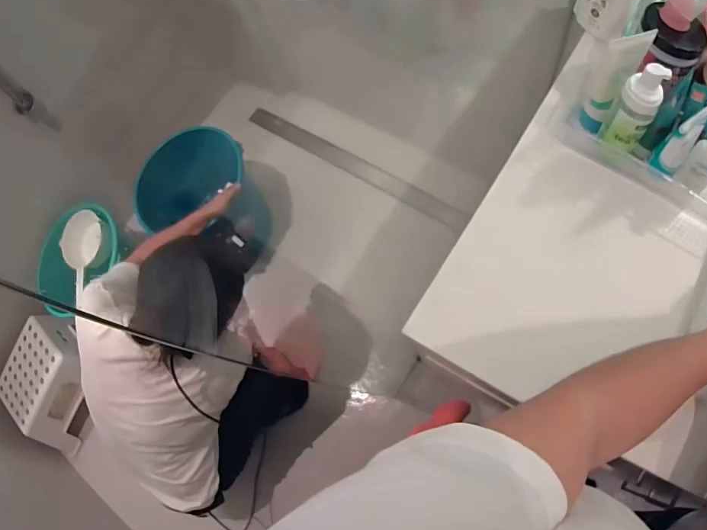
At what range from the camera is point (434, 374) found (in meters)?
1.247

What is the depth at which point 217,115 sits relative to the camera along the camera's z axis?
1735mm

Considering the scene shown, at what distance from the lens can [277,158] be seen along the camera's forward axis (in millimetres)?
1608

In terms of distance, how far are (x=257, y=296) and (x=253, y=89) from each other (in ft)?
2.684

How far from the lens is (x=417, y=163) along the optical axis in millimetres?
1490

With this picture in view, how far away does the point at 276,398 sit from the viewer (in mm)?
1100

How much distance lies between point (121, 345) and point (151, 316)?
0.226 m

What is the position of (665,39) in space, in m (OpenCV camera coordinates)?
(0.383, -0.289, 0.443)

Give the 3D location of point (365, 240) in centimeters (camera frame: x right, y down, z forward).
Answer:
(3.6, -7.5, 144.5)

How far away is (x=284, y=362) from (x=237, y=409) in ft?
0.486

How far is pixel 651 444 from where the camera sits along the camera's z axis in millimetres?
428

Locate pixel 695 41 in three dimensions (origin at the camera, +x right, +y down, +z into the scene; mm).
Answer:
(433, -297, 437)

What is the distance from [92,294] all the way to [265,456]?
70.7 centimetres

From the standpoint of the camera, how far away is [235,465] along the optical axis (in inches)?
40.83

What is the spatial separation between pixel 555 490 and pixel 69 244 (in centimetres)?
150.4

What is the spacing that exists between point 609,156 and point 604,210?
2.67 inches

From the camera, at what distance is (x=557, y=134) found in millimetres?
559

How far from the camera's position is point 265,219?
5.011ft
